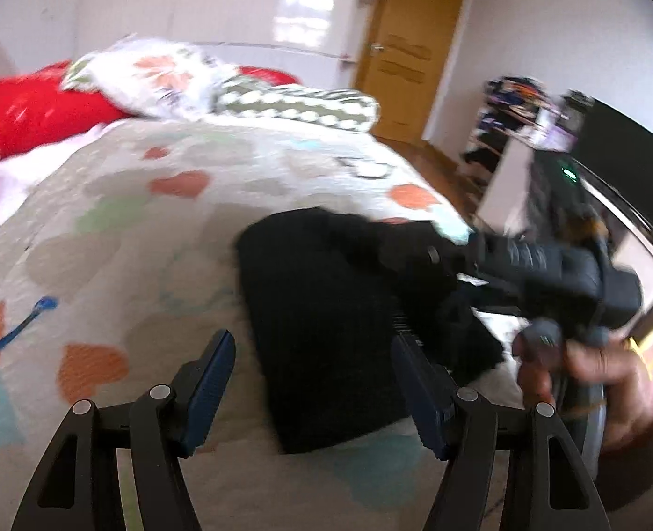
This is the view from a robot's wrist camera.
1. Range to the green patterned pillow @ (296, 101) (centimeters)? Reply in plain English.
Relative to the camera, the green patterned pillow @ (296, 101) sits at a depth of 63.2 centimeters.
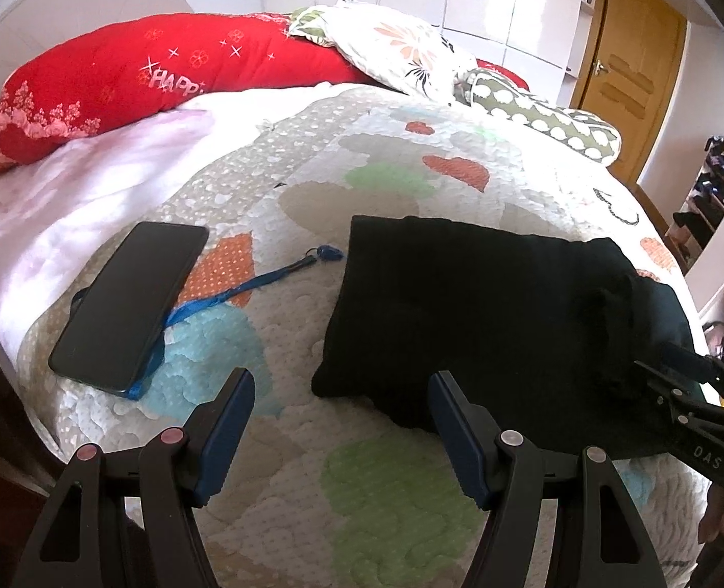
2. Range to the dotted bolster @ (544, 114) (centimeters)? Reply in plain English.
Relative to the camera, the dotted bolster @ (544, 114) sits at a depth of 54.3 centimeters.
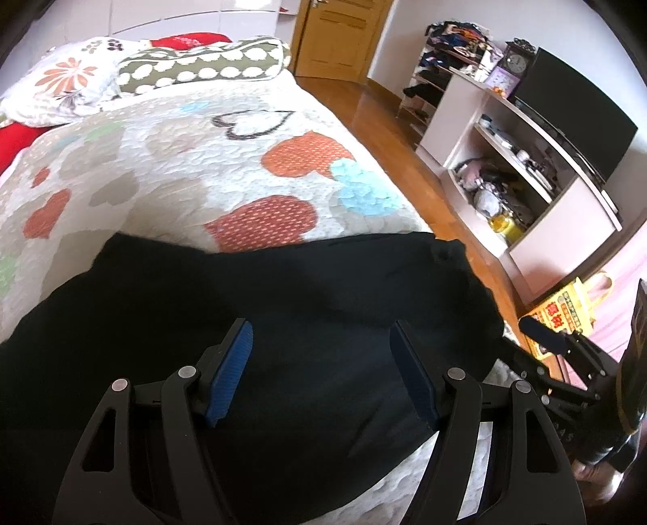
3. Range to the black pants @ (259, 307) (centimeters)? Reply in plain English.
Relative to the camera, the black pants @ (259, 307) sits at a depth of 14.9 centimeters.
